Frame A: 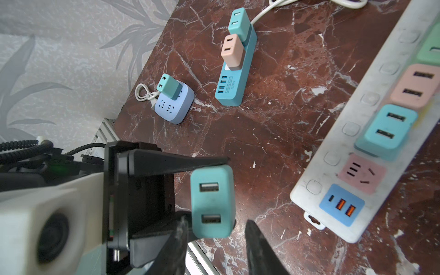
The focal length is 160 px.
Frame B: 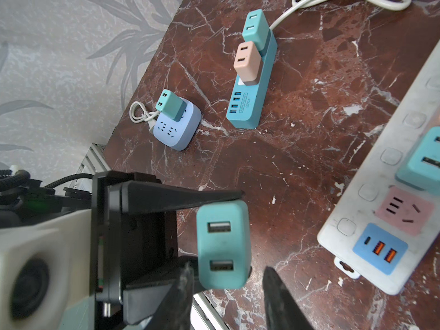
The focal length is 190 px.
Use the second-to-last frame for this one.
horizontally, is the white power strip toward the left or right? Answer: right
